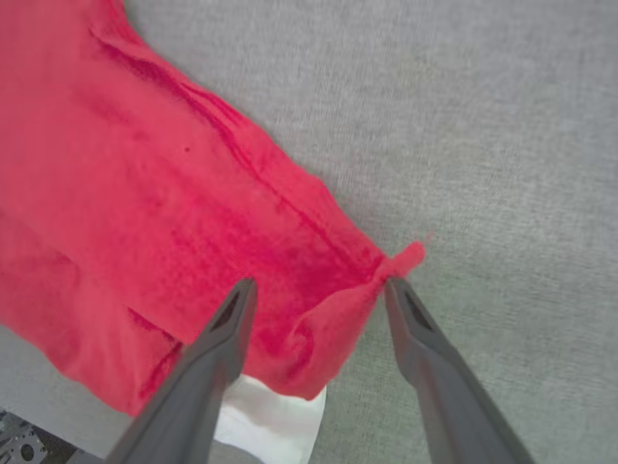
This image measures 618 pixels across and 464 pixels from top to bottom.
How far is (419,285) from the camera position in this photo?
150mm

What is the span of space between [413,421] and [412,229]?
0.302ft

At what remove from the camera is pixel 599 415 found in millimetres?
136

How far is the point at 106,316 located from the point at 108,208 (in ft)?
0.180

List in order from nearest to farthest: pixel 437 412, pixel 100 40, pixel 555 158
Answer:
pixel 437 412 → pixel 555 158 → pixel 100 40

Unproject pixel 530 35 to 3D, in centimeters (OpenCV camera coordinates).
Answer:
(10.5, -9.3, 14.5)

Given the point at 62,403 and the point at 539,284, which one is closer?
the point at 539,284

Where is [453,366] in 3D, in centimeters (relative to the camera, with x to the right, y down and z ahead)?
(3.3, 3.1, 7.2)

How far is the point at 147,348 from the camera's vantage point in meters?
0.152

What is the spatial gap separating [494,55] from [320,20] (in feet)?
0.285

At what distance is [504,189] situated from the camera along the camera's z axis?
14.4cm

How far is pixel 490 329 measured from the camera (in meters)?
0.145

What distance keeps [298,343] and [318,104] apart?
0.114m

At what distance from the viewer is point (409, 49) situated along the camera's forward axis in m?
0.153

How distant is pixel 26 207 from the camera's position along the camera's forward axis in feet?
0.558

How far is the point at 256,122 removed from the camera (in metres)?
0.165

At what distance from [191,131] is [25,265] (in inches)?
4.82

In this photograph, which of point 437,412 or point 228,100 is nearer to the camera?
point 437,412

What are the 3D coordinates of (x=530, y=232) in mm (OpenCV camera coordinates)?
(100, 0, 142)

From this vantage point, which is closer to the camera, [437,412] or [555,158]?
[437,412]

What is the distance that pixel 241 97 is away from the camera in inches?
6.58

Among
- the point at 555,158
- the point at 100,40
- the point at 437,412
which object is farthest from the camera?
the point at 100,40

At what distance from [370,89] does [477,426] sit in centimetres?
14.3
